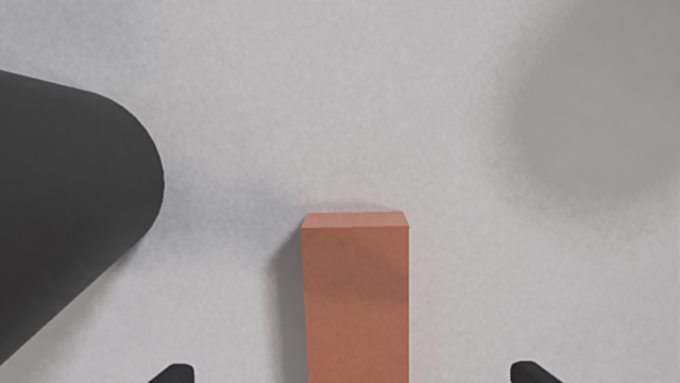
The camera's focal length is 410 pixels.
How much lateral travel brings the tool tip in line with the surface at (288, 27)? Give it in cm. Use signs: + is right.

-2.0

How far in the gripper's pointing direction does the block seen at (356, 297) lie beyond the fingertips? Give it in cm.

3.2

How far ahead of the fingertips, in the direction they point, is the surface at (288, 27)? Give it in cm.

4.8

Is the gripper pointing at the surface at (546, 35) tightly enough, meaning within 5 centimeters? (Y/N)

N

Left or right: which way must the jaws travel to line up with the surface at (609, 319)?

right

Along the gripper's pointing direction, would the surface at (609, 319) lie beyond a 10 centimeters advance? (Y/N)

N

